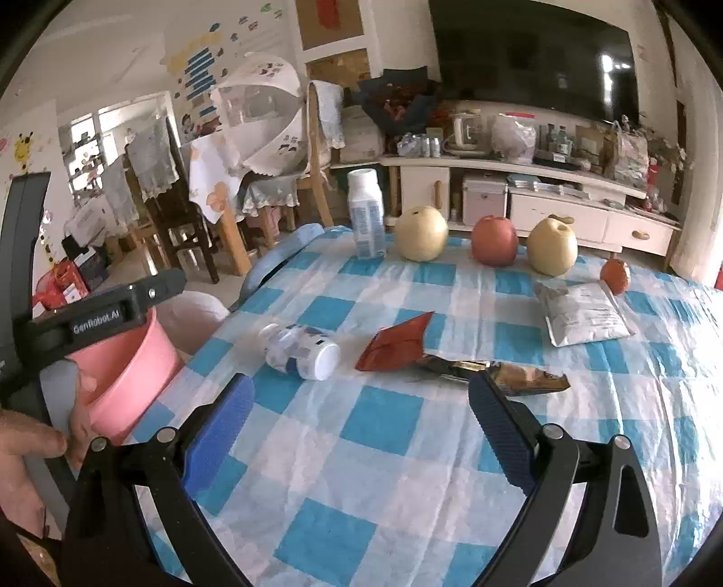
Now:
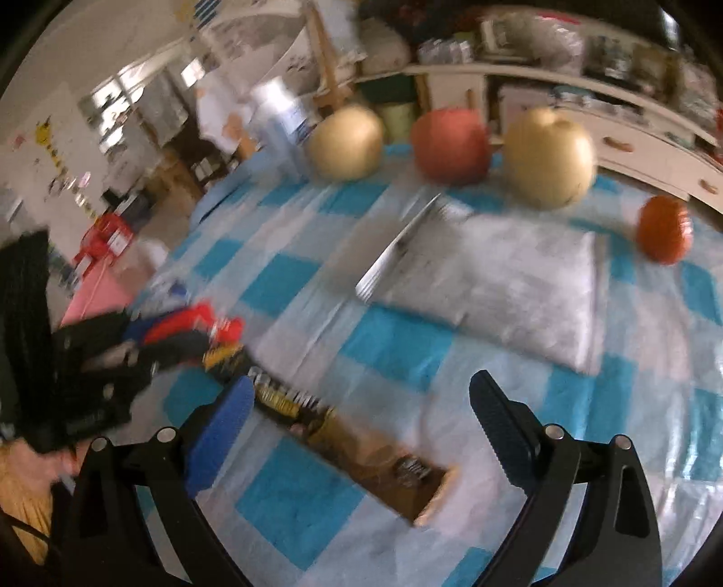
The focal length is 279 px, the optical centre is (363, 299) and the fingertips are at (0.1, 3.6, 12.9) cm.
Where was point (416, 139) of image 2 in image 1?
[473, 236]
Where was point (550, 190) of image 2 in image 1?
[561, 266]
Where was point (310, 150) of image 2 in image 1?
[399, 235]
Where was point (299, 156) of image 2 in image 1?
[381, 238]
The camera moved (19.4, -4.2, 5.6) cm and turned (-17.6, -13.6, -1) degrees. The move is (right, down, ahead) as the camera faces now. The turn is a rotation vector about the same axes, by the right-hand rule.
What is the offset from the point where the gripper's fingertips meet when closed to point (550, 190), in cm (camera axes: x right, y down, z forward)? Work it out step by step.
Match in image 1: (561, 266)
Lens distortion: too large to triangulate
Estimated depth: about 15.9 cm
Right of the camera: about 13.7 cm
Down from the camera: about -8.0 cm
Offset = (right, down, depth) - fingertips = (13.7, -8.0, 15.9) - (0.1, 3.6, 12.9) = (13.6, -11.6, 3.0) cm
Would the fingertips close on that exact spot? no
